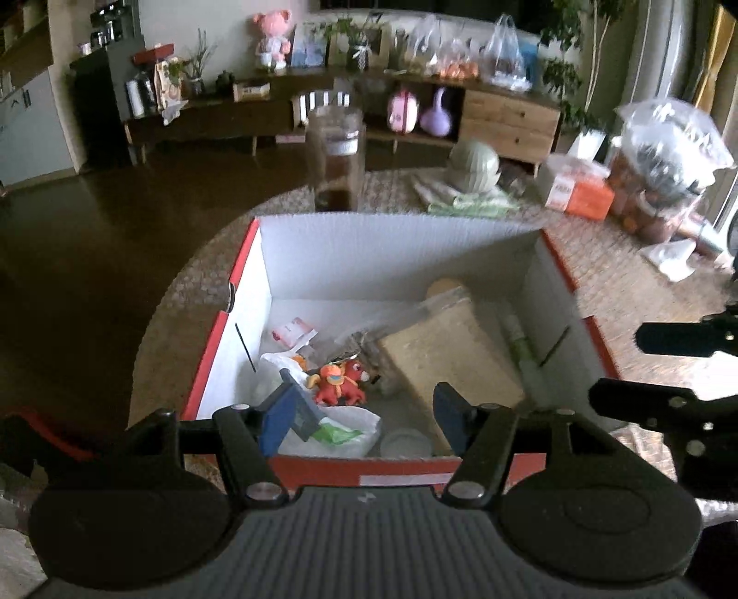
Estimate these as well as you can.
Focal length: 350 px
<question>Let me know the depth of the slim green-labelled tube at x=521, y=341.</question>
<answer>Roughly 32.1 cm.</answer>
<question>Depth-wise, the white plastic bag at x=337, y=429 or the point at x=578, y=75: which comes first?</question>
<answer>The white plastic bag at x=337, y=429.</answer>
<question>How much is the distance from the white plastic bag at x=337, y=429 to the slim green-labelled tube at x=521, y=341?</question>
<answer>Roughly 20.7 cm.</answer>
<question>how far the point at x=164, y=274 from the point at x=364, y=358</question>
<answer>Roughly 120.0 cm.</answer>
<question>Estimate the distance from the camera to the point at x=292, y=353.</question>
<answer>Roughly 28.9 cm.</answer>
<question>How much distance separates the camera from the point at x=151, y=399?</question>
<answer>Roughly 28.8 cm.</answer>
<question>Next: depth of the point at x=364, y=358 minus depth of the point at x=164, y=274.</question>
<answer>Roughly -89.7 cm.</answer>
